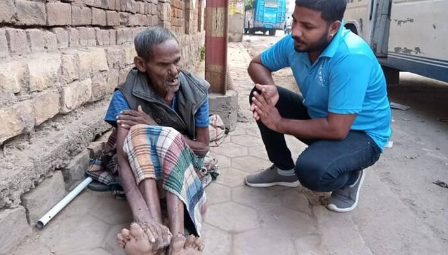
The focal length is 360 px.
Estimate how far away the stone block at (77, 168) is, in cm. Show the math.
Opposite edges: (88, 149), (66, 190)
Physical span ≈ 28.5 cm
Span in pixels = √((88 - 66)² + (190 - 149)²) = 47 px
Distance from the camera = focal length × physical span / span in pixels = 360 × 28.5 / 47 = 218.3 cm
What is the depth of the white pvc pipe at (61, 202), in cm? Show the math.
Opposite edges: (37, 227), (91, 177)
Physical span ≈ 40.8 cm
Span in pixels = √((91 - 37)² + (227 - 177)²) = 74 px
Distance from the camera = focal length × physical span / span in pixels = 360 × 40.8 / 74 = 198.5 cm
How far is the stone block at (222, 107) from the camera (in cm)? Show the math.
Opposite edges: (230, 89), (230, 131)
Physical span ≈ 40.2 cm
Span in pixels = 131 - 89 = 42 px
Distance from the camera = focal length × physical span / span in pixels = 360 × 40.2 / 42 = 344.6 cm
